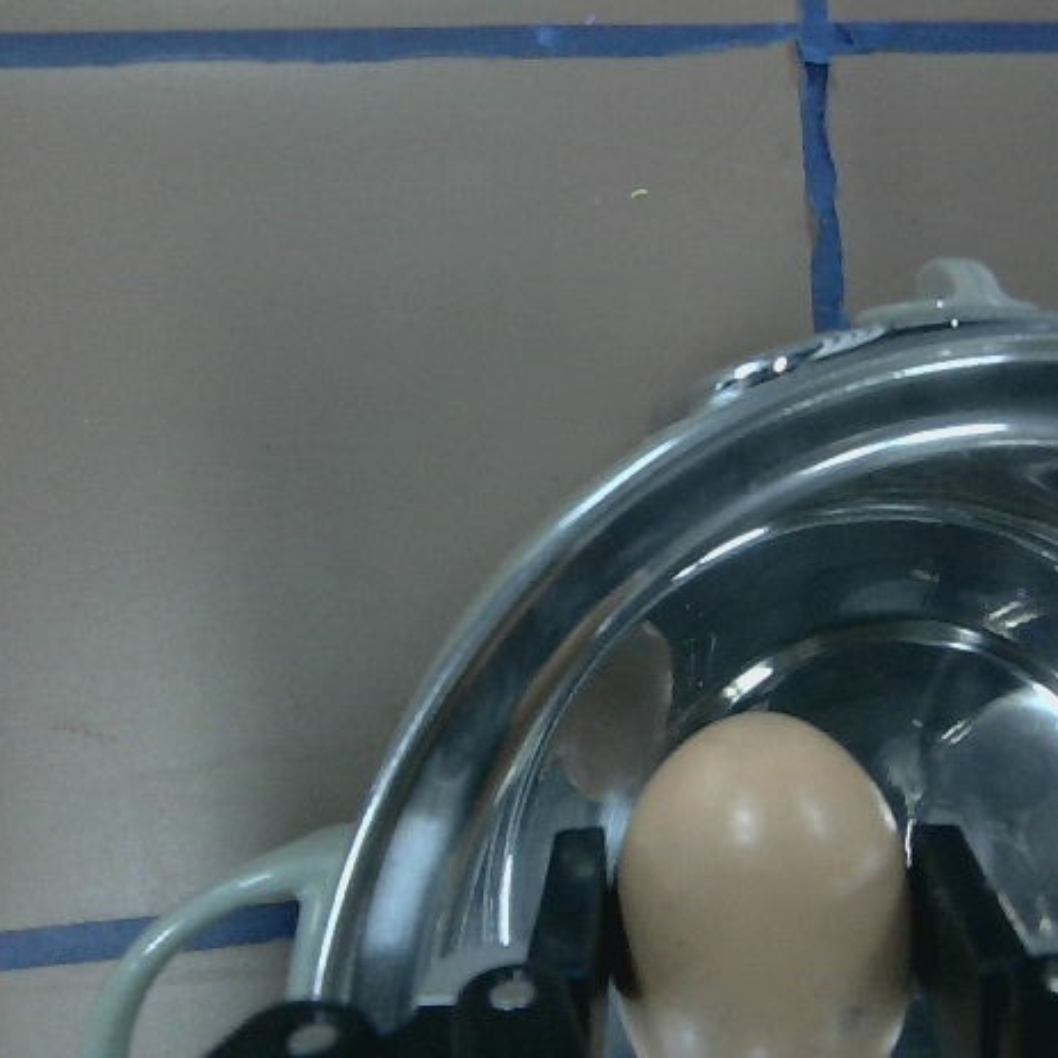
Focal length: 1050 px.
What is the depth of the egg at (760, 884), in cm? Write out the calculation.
Physical span ≈ 3.9 cm
Edge pixels: (619, 884), (906, 884)
Span in pixels = 906 − 619 = 287 px
Depth = focal length × physical span ÷ span in pixels = 1050 × 3.9 ÷ 287 = 14.3 cm
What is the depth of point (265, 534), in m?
0.27
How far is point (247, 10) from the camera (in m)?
0.28
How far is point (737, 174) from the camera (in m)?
0.29
